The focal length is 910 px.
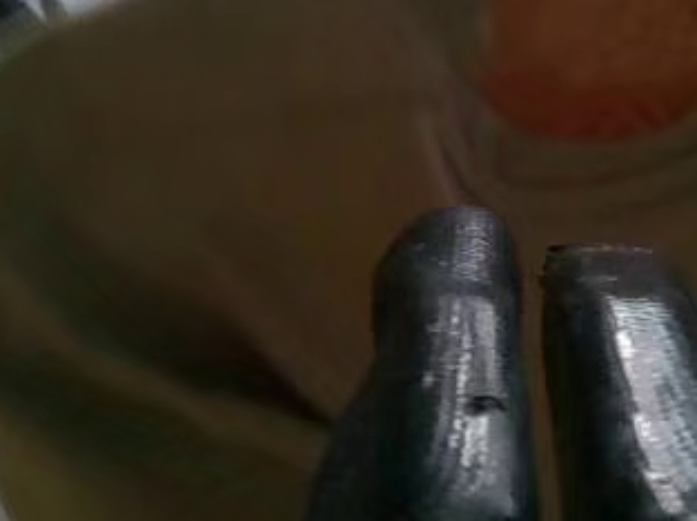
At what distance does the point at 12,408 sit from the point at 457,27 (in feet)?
0.381

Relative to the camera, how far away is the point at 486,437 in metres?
0.064

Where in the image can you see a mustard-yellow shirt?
(241, 217)

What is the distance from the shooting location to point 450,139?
0.618 feet

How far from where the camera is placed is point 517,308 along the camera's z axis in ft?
0.258

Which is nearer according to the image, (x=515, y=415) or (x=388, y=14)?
(x=515, y=415)

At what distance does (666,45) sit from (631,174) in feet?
0.113

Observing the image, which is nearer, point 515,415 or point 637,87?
point 515,415

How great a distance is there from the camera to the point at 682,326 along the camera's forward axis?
72 mm

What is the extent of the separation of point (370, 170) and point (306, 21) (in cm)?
3.5

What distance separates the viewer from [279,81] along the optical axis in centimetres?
16.8

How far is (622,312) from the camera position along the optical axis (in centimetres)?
7.5

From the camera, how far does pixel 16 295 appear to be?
0.178 meters

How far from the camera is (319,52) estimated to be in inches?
6.55

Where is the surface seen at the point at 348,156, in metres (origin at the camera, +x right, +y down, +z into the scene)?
(0.000, -0.021, 0.180)

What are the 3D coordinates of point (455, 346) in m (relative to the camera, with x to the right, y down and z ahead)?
(0.008, 0.007, 0.071)
